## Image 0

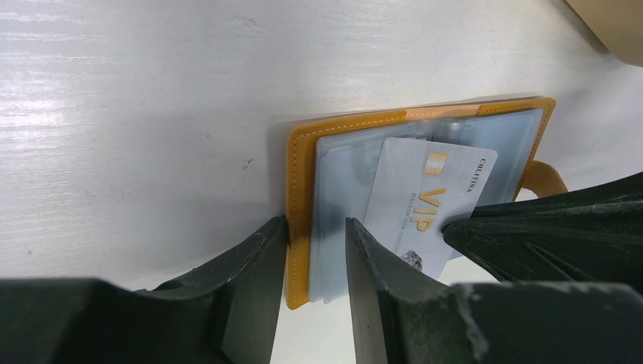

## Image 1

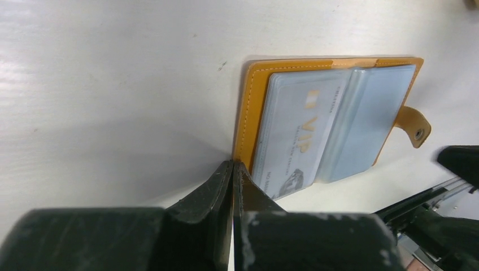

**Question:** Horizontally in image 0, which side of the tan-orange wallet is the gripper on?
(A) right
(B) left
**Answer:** B

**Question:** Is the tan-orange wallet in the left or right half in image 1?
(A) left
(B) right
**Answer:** B

